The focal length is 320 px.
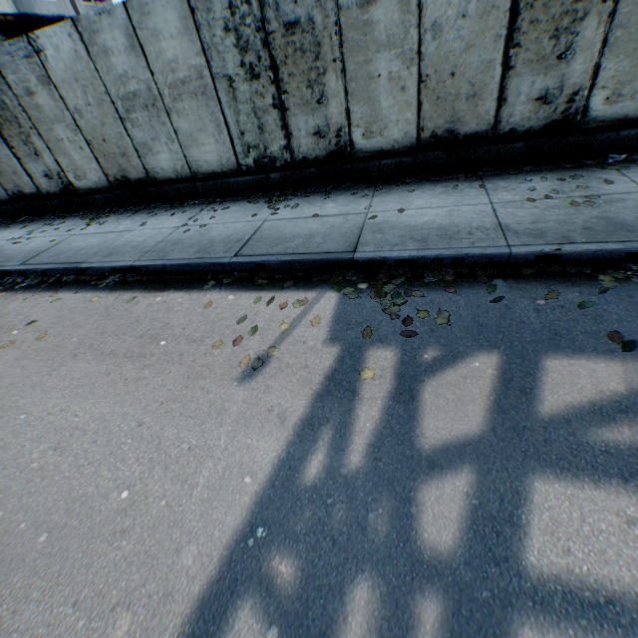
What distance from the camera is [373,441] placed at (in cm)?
239

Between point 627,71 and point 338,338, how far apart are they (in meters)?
5.81

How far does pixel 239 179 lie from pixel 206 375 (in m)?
5.27

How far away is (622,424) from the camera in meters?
2.17

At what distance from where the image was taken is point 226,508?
2.20m

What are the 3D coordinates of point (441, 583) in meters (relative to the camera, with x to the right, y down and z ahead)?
(0.65, 1.41, 1.70)

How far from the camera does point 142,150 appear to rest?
717 centimetres

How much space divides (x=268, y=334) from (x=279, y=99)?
4.81 meters

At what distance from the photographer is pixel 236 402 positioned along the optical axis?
2.91 metres

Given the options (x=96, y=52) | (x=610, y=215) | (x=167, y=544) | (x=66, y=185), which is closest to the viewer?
(x=167, y=544)

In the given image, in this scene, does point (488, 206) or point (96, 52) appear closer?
point (488, 206)

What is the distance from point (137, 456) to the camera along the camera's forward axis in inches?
104

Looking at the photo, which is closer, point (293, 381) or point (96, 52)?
point (293, 381)

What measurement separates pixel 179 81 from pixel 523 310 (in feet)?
23.3

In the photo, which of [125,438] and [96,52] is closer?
[125,438]

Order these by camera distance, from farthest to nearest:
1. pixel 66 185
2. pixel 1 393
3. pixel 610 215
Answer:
1. pixel 66 185
2. pixel 610 215
3. pixel 1 393

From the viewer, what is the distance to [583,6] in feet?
14.1

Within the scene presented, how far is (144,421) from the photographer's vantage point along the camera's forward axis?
2.93 metres

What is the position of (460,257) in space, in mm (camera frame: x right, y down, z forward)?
(1710, -743, 3867)

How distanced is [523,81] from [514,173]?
1.31 metres

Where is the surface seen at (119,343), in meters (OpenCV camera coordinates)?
(-2.48, 0.30, 3.96)

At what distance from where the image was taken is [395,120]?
5648 mm

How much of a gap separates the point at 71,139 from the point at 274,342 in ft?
26.1
